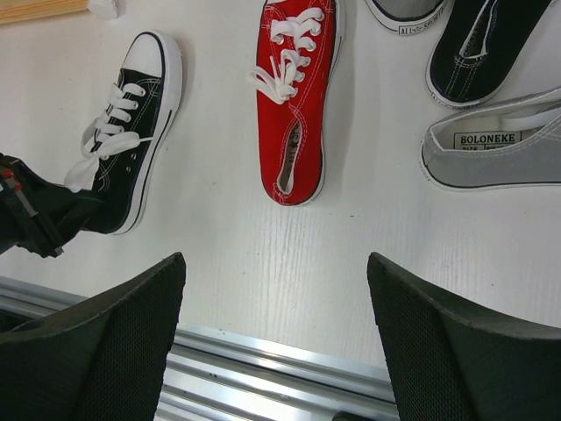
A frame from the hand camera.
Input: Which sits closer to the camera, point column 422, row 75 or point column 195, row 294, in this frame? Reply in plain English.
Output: Going with point column 422, row 75.
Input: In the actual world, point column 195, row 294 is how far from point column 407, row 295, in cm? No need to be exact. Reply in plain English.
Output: 34 cm
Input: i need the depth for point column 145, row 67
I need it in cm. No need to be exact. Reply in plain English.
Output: Approximately 41 cm.
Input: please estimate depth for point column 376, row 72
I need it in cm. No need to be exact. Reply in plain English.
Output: Around 34 cm.
